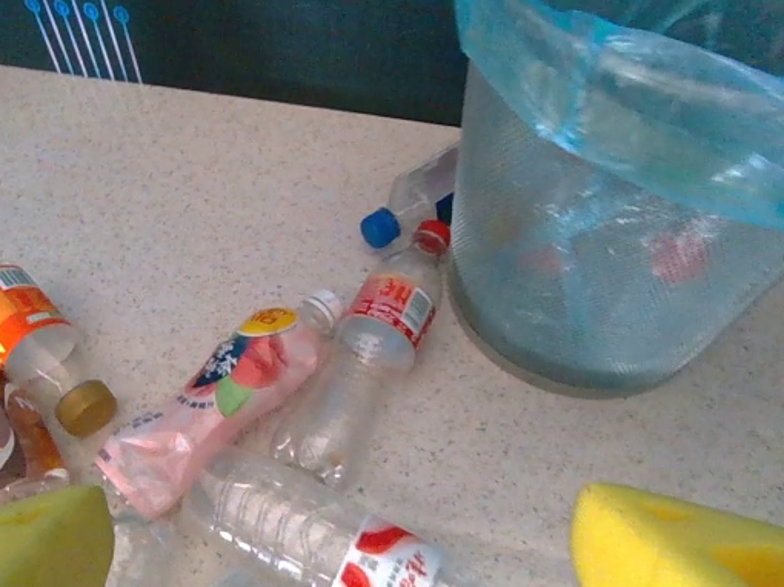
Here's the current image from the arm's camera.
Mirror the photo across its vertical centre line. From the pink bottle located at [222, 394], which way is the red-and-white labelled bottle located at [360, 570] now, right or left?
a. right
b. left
b.
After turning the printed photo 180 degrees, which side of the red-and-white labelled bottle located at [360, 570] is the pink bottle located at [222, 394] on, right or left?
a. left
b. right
b.
